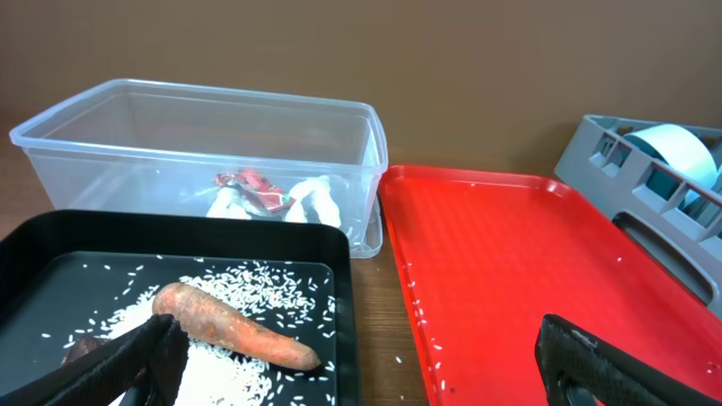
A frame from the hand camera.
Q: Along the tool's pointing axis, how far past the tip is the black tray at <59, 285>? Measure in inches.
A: 6.4 inches.
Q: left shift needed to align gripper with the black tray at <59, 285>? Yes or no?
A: Yes.
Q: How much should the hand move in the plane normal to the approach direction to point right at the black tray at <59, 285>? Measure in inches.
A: 9.6 inches left / 4.6 inches down.
